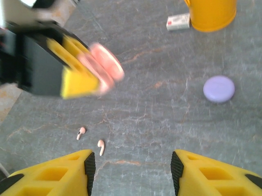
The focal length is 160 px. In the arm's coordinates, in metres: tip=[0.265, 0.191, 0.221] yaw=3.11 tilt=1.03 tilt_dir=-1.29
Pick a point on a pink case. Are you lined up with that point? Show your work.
Pink case: at (103, 70)
Spot straight below the gripper: (191, 173)
Error right in the picture ≈ -0.052 m
Error up in the picture ≈ 0.100 m
Picture right, in the arm's axes = (cos(yaw), sin(yaw)) = (cos(3.11), sin(3.11)) = (-1.000, 0.032)
Picture up, in the arm's axes = (-sin(yaw), cos(yaw)) = (-0.032, -1.000)
Move = error right × picture right + error up × picture up = -0.052 × (-1.000, 0.032) + 0.100 × (-0.032, -1.000) = (0.049, -0.102) m
Target = tip + move = (0.265, 0.191) + (0.049, -0.102) = (0.314, 0.089) m
Distance to move = √(0.049² + (-0.102)²) = 0.113 m
Lined up (within 0.02 m)? 0.113 ≥ 0.02, so no
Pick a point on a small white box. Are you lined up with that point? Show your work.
Small white box: at (178, 21)
Spot straight below the gripper: (191, 173)
Error right in the picture ≈ 0.029 m, after correcting for the viewing angle (in raw pixels, the point is left of the landing spot)
Error up in the picture ≈ 0.331 m
Picture right, in the arm's axes = (cos(yaw), sin(yaw)) = (cos(3.11), sin(3.11)) = (-1.000, 0.032)
Picture up, in the arm's axes = (-sin(yaw), cos(yaw)) = (-0.032, -1.000)
Move = error right × picture right + error up × picture up = 0.029 × (-1.000, 0.032) + 0.331 × (-0.032, -1.000) = (-0.040, -0.330) m
Target = tip + move = (0.265, 0.191) + (-0.040, -0.330) = (0.225, -0.139) m
Distance to move = √((-0.040)² + (-0.330)²) = 0.332 m
Lined up (within 0.02 m)? 0.332 ≥ 0.02, so no
